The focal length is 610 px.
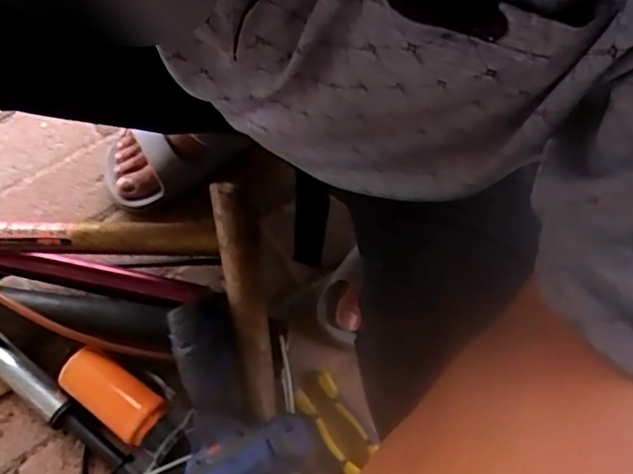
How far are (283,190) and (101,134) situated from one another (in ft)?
0.799

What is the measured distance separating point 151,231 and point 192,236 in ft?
0.139

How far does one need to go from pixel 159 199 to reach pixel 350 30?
0.511 meters

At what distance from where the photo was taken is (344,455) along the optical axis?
0.607m

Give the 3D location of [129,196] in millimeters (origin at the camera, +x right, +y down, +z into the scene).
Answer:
(-217, -47, 707)

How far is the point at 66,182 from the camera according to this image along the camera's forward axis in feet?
2.443

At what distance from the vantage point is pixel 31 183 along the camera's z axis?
0.745m

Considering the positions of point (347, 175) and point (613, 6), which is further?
point (347, 175)

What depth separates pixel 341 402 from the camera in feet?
2.074

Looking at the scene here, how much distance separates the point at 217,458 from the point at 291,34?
0.405m

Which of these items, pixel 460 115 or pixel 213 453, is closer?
pixel 460 115

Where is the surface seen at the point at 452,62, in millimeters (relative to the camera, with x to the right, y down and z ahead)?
(48, -62, 216)

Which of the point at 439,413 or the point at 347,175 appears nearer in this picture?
the point at 439,413

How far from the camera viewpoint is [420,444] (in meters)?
0.223

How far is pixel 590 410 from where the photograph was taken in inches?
7.84

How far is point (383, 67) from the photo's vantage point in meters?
0.234

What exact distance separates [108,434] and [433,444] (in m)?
0.487

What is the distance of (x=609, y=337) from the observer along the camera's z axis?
20.6 cm

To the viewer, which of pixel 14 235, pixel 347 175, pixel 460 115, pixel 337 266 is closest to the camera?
pixel 460 115

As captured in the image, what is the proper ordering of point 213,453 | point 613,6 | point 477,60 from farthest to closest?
point 213,453, point 477,60, point 613,6

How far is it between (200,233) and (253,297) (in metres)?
0.101

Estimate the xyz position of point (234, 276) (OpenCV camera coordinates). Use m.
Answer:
(-0.079, 0.038, 0.592)

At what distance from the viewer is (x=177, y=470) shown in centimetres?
56.6
